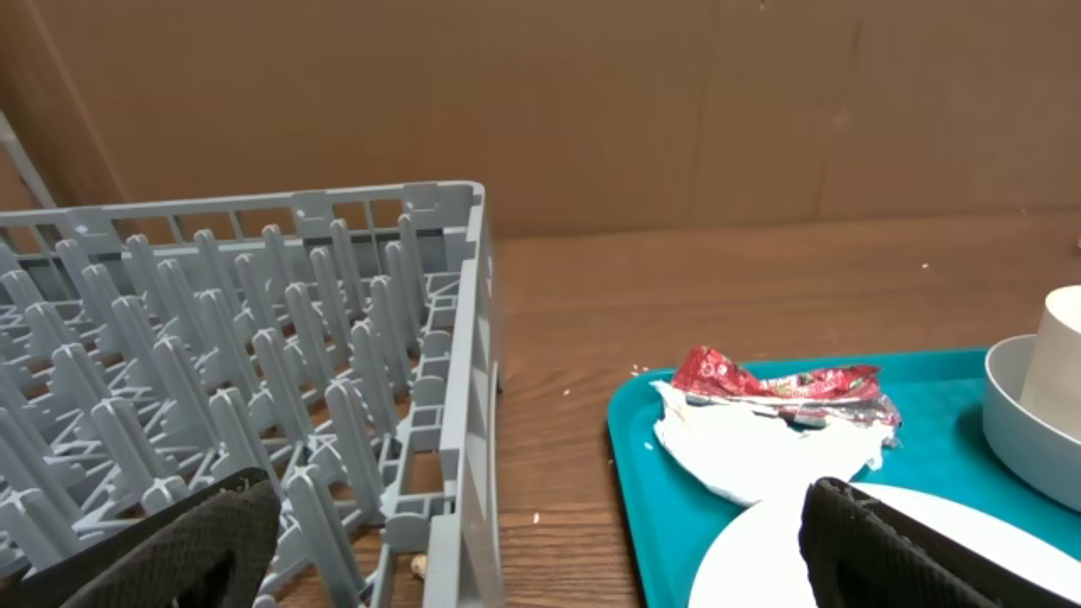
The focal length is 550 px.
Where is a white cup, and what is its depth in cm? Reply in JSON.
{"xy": [1053, 379], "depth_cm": 27.1}
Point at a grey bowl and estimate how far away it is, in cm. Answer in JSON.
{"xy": [1037, 450], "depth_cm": 27.2}
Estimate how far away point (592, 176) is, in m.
0.592
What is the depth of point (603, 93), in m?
0.546
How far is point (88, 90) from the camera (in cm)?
54.1
